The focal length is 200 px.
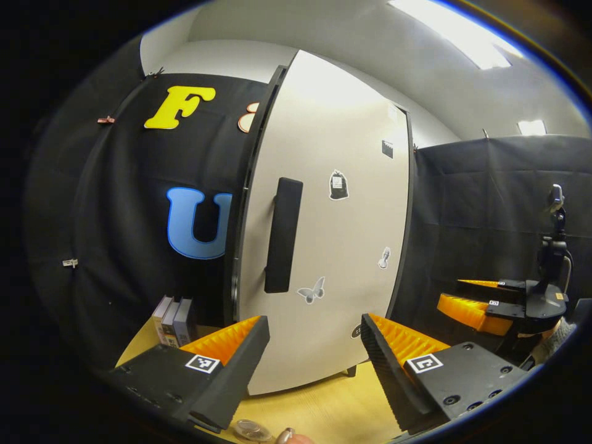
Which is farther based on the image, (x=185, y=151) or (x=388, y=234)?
(x=185, y=151)

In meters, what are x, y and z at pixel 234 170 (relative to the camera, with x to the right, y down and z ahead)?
(-0.251, -0.235, 0.748)

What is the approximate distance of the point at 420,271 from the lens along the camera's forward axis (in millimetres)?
1077

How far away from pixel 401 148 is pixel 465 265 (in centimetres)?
101.6

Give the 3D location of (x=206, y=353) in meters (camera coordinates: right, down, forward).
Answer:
(-0.051, 0.081, 0.077)

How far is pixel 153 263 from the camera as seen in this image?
1.993 ft

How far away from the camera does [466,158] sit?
2.852 feet

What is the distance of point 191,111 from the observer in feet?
2.20

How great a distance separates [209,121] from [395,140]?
2.482 feet

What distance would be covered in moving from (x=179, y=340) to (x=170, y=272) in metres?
0.36

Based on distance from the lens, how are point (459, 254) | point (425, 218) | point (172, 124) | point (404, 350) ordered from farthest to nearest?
point (425, 218), point (459, 254), point (172, 124), point (404, 350)

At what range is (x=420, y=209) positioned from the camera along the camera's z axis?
115.9cm

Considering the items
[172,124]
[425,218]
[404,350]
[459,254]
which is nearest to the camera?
[404,350]

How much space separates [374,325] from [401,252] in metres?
0.33

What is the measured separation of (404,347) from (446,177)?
4.579ft

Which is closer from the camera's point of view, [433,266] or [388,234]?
[388,234]

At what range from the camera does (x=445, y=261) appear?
3.137 feet

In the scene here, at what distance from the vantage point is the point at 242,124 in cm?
76.4

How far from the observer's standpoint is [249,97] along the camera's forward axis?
777mm

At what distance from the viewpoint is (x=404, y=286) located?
3.736 feet

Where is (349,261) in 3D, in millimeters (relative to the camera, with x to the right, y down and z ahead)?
(91, 78, 323)

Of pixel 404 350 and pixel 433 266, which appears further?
pixel 433 266

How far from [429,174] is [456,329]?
1.22 meters
